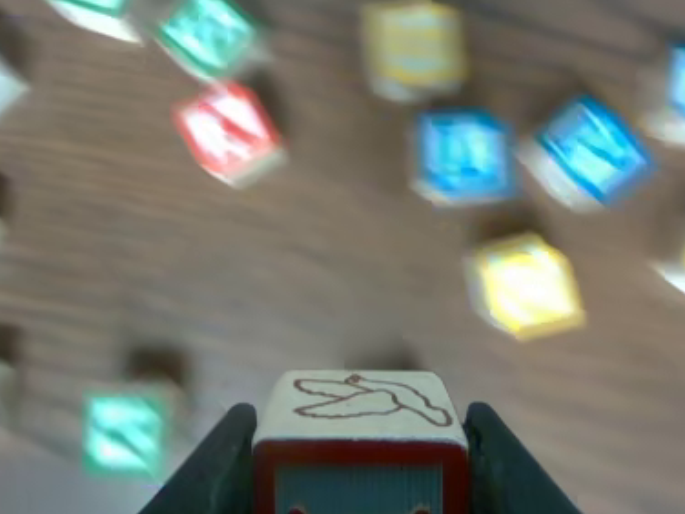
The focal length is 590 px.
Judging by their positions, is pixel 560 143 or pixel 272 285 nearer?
pixel 560 143

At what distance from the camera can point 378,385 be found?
9.6cm

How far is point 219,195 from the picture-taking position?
0.27 m

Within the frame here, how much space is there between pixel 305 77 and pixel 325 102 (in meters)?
0.01

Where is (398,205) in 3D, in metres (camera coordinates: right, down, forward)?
(0.025, -0.024, 0.267)

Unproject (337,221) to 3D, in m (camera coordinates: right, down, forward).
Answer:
(-0.002, -0.016, 0.267)

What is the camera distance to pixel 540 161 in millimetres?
266

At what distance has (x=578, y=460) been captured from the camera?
0.27 m

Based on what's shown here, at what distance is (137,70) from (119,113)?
2.2 centimetres

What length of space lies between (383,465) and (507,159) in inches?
8.53

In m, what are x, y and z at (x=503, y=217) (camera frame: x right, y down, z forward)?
(0.073, -0.018, 0.267)

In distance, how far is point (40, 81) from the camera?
0.878 ft

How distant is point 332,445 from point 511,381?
208mm

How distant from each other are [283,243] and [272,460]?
195 mm

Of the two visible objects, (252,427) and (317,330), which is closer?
(252,427)

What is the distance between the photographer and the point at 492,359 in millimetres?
266

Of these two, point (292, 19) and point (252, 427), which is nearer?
point (252, 427)

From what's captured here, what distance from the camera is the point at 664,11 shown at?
10.59 inches

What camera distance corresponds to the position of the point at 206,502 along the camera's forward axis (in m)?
0.07

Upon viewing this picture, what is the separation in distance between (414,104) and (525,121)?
0.169 feet

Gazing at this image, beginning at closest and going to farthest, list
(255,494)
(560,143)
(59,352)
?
(255,494) → (560,143) → (59,352)

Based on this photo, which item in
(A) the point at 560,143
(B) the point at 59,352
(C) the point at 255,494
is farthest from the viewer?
(B) the point at 59,352

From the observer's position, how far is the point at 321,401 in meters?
0.09
